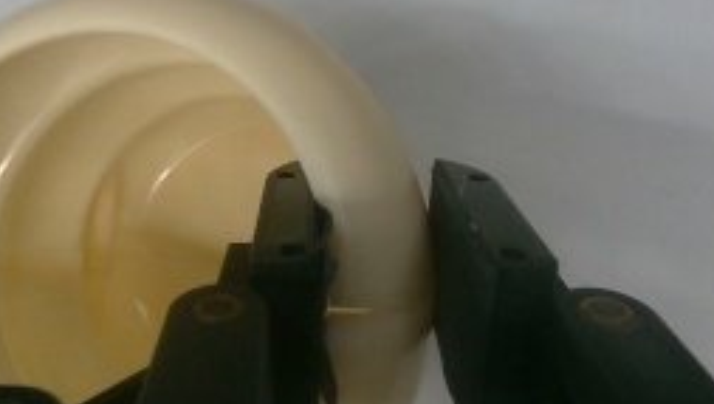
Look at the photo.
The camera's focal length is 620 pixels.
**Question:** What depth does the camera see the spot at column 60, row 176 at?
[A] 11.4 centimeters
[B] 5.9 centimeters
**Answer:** [A]

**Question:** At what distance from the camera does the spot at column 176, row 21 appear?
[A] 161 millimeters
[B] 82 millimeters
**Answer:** [B]

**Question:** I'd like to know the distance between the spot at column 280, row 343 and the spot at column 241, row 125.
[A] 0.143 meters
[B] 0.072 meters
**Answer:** [B]

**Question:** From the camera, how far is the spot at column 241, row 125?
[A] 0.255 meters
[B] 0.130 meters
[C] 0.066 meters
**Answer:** [B]

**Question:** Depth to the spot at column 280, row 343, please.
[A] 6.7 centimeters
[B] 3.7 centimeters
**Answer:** [A]

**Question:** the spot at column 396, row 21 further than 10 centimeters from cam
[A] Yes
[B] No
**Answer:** [A]

